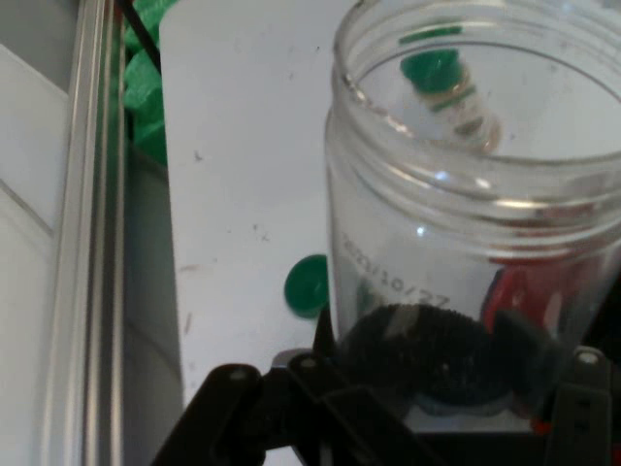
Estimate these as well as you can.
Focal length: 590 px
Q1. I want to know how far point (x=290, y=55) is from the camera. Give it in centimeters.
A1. 59 cm.

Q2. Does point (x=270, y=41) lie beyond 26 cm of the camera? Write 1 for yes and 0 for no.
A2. 1

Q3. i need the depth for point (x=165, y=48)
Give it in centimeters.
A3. 73 cm.

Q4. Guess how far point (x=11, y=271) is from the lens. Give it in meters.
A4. 0.61 m.

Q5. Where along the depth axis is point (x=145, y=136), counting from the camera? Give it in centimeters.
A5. 83 cm.

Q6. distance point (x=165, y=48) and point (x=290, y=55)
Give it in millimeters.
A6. 219 mm.

